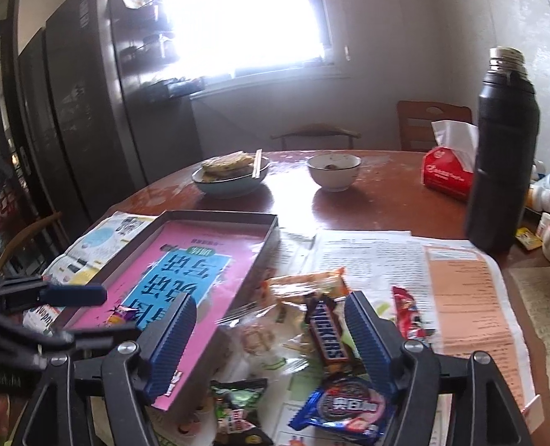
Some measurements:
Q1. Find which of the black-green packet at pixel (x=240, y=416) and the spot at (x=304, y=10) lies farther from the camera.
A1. the spot at (x=304, y=10)

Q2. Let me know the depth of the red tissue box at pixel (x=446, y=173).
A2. around 42.2 cm

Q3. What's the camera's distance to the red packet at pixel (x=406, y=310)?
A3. around 21.1 cm

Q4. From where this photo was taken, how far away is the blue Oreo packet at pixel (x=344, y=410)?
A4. around 14.6 cm

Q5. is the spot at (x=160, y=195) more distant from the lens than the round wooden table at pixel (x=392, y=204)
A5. yep

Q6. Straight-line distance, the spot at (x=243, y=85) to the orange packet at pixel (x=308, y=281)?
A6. around 132.5 cm

